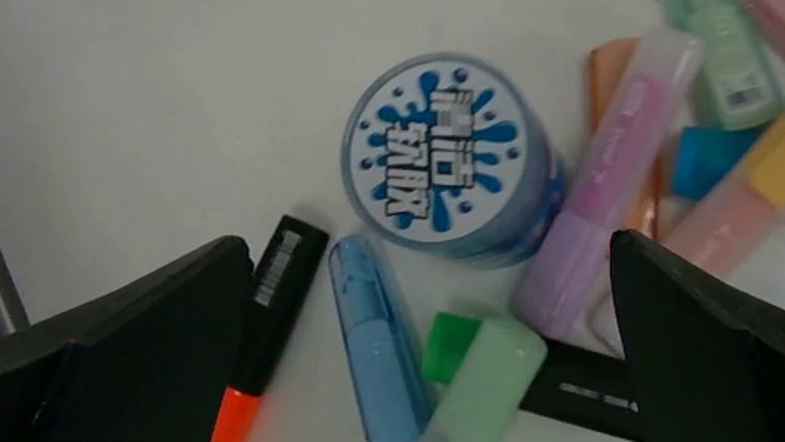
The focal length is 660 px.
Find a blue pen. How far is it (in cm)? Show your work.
Pixel: (394, 396)
Edges: (345, 350), (412, 335)
Apparent size = √((412 − 345)² + (350 − 335)²) = 69 px
True size ≈ 2.7 cm
Depth = focal length × true size / apparent size = 660 × 2.7 / 69 = 25.8 cm
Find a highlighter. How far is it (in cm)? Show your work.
Pixel: (554, 292)
Edges: (581, 167), (636, 194)
Apparent size = √((636 − 581)² + (194 − 167)²) = 61 px
True size ≈ 2.1 cm
Depth = focal length × true size / apparent size = 660 × 2.1 / 61 = 22.7 cm
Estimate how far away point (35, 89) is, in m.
0.37
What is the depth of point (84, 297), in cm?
32.4
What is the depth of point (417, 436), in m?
0.25
